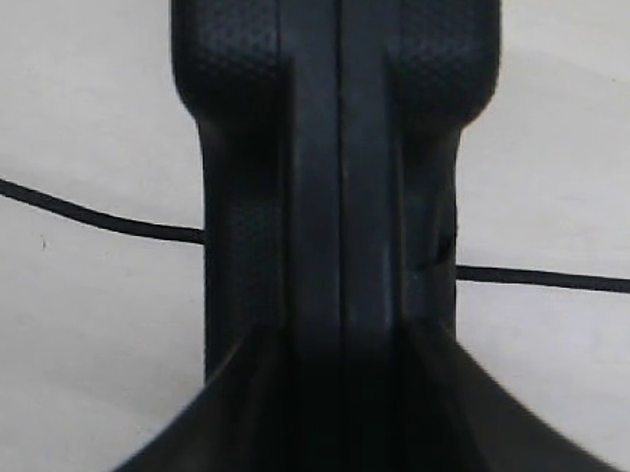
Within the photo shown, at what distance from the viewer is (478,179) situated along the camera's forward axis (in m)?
0.34

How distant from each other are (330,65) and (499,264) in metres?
0.24

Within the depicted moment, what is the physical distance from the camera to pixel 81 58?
0.34 metres

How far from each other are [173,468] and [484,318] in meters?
0.28

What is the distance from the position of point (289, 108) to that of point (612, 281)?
267 mm

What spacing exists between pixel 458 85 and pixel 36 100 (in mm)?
276

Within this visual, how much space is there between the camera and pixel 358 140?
11.2 cm

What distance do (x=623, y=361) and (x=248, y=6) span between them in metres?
0.28

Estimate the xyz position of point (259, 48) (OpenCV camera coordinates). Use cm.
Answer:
(-0.9, -3.0, 11.3)

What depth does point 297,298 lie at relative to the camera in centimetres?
10.9

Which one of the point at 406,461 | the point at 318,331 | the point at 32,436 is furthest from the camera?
the point at 32,436

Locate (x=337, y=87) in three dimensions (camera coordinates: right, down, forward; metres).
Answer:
(0.004, -0.024, 0.112)

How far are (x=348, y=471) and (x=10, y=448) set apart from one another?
0.28m

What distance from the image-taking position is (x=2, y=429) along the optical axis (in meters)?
0.33

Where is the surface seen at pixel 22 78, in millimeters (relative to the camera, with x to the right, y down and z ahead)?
(-140, -76, 339)

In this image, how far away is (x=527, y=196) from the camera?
0.34 metres

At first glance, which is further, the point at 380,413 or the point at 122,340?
the point at 122,340

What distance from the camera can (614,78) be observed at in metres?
0.34

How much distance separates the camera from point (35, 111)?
0.34 meters

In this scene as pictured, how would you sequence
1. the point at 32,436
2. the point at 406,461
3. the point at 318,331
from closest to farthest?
the point at 406,461 → the point at 318,331 → the point at 32,436

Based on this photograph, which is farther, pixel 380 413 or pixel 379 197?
pixel 379 197

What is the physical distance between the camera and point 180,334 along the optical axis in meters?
0.33

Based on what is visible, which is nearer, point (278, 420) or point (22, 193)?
point (278, 420)
